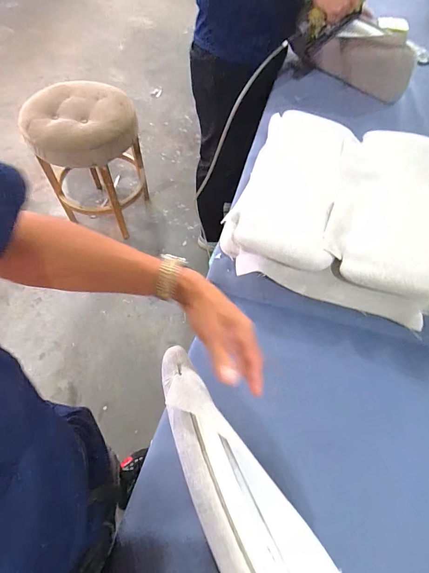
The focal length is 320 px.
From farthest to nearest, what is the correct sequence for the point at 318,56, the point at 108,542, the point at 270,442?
the point at 318,56 → the point at 270,442 → the point at 108,542

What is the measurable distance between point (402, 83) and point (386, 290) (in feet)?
2.421

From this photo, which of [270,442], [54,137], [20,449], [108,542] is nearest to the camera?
[20,449]

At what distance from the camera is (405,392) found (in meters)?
0.622

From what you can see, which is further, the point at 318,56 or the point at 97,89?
the point at 97,89

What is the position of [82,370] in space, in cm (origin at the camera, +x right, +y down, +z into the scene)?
(-57.3, 36.2, 139.4)

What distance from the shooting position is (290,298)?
2.167ft

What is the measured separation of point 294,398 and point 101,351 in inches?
41.18

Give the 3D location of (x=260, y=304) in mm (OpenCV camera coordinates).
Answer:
(96, 38, 674)

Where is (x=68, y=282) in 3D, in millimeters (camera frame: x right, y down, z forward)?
(-163, -5, 360)

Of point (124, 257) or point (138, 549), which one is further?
point (138, 549)

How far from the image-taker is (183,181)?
1894mm

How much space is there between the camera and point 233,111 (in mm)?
957

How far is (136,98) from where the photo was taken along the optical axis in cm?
246.2

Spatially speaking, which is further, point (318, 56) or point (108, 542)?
point (318, 56)

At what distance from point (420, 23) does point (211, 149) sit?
1.000 m

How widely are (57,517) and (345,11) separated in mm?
1169

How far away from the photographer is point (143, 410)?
1276 mm

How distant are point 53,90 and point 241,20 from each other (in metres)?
0.880

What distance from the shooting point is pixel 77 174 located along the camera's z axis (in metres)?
1.813

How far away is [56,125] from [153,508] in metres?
1.357

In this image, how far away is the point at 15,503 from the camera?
267 millimetres

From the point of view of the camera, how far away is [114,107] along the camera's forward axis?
4.236ft
